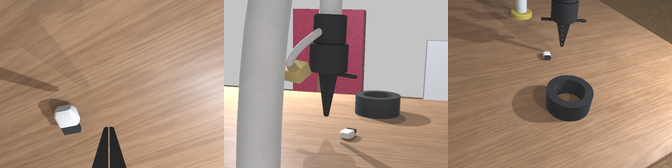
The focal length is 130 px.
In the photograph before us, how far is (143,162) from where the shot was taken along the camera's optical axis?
0.22m

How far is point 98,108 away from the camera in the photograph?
0.520 feet

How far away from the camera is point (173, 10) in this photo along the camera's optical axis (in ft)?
0.37

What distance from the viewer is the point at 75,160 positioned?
20.3 cm

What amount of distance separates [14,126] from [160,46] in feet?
0.64

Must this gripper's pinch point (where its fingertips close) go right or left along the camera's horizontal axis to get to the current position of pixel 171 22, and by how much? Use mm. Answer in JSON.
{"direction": "right", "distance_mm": 57}

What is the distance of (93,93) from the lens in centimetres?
14.8

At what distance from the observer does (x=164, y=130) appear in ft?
0.60

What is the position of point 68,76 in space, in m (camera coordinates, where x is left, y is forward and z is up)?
(0.045, 0.137, 0.008)

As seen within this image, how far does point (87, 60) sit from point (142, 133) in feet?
0.41

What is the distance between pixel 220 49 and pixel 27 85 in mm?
202

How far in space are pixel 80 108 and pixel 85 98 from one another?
0.052 feet

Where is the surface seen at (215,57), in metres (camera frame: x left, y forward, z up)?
(-0.106, 0.136, 0.028)

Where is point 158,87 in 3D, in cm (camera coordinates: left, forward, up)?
(-5.2, 14.9, -0.3)

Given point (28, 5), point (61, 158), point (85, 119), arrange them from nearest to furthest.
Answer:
point (28, 5)
point (85, 119)
point (61, 158)

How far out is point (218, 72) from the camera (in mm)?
145

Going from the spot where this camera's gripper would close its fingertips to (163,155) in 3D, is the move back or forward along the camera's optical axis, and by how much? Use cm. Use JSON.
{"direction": "forward", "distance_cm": 8.4}

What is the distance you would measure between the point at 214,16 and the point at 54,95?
175 millimetres

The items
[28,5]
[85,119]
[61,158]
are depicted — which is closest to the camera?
[28,5]

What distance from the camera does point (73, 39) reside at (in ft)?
0.39

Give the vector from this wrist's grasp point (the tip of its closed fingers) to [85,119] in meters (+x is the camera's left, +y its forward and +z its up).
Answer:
(0.030, 0.041, -0.003)

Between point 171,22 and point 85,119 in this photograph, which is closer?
point 171,22

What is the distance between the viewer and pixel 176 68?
14.0 cm

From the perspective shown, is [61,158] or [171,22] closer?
[171,22]

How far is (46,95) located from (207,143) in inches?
9.37

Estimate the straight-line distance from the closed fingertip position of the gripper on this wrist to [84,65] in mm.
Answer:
66
